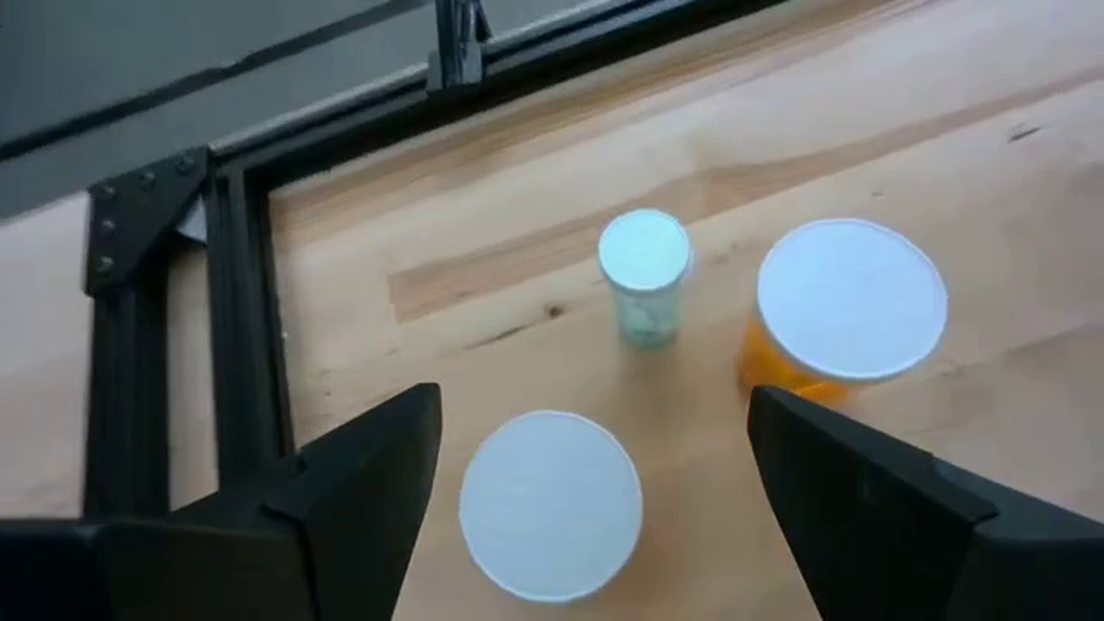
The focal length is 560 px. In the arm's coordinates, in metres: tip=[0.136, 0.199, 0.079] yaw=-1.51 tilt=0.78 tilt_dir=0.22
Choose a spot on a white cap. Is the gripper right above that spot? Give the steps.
White cap: at (552, 504)
Spot straight below the gripper: (617, 442)
Offset right in the picture: about -0.016 m
Offset up in the picture: about -0.014 m
Picture right, in the arm's axes = (cos(yaw), sin(yaw)) = (cos(-1.51), sin(-1.51)) = (0.061, -0.998)
Picture up, in the arm's axes = (-sin(yaw), cos(yaw)) = (0.998, 0.061)
Move = offset right * picture right + offset up * picture up = -0.016 * (0.061, -0.998) + (-0.014) * (0.998, 0.061) = (-0.015, 0.015) m
New position = tip + move = (0.136, 0.199) + (-0.015, 0.015) = (0.121, 0.214) m
Length of the move = sqrt((-0.015)^2 + 0.015^2) = 0.021 m
Lined up (within 0.02 m)? 0.021 >= 0.02, so no
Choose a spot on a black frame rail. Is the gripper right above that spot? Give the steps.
Black frame rail: at (242, 311)
Spot straight below the gripper: (617, 442)
Offset right in the picture: about -0.158 m
Offset up in the picture: about 0.071 m
Picture right, in the arm's axes = (cos(yaw), sin(yaw)) = (cos(-1.51), sin(-1.51)) = (0.061, -0.998)
Picture up, in the arm's axes = (-sin(yaw), cos(yaw)) = (0.998, 0.061)
Move = offset right * picture right + offset up * picture up = -0.158 * (0.061, -0.998) + 0.071 * (0.998, 0.061) = (0.061, 0.162) m
New position = tip + move = (0.136, 0.199) + (0.061, 0.162) = (0.197, 0.361) m
Length of the move = sqrt(0.061^2 + 0.162^2) = 0.173 m
Lined up (within 0.02 m)? 0.173 >= 0.02, so no
